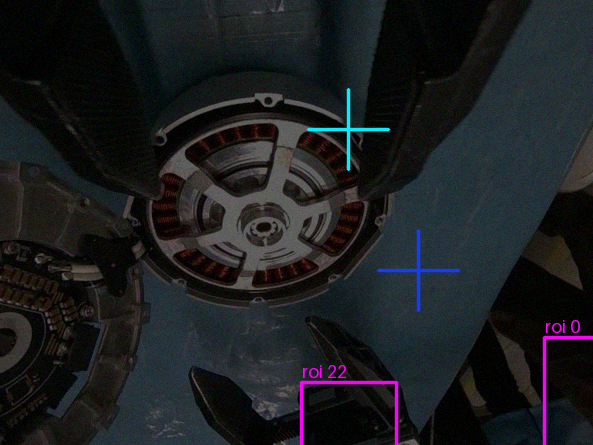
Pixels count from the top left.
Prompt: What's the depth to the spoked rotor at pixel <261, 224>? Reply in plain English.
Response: I'd say 0.137 meters.

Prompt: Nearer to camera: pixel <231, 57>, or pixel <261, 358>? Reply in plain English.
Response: That's pixel <231, 57>.

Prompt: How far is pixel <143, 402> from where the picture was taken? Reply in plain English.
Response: Pixel <143, 402> sits about 0.280 meters away.

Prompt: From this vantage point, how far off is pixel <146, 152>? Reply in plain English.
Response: 0.098 meters or so.

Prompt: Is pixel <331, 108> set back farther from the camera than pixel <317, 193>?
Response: No

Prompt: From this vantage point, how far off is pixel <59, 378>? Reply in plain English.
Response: 0.110 meters from the camera.

